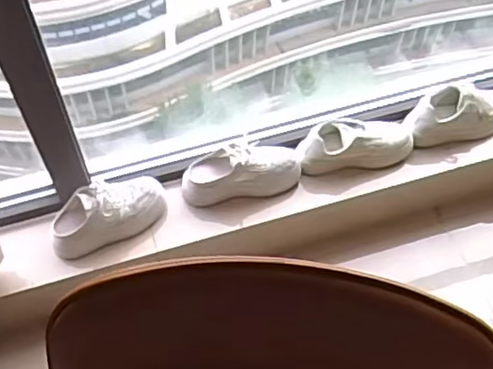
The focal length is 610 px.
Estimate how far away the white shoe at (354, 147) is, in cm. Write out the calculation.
Edges: (296, 150), (412, 139)
Real span parallel to the image plane ≈ 27.3 cm
Span in the image = √((412 − 296)² + (150 − 139)²) = 117 px
Depth = focal length × real span ÷ span in the image = 610 × 27.3 ÷ 117 = 142.3 cm
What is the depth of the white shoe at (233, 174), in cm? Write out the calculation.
Edges: (181, 181), (300, 162)
Real span parallel to the image plane ≈ 27.3 cm
Span in the image = √((300 − 181)² + (181 − 162)²) = 121 px
Depth = focal length × real span ÷ span in the image = 610 × 27.3 ÷ 121 = 137.6 cm
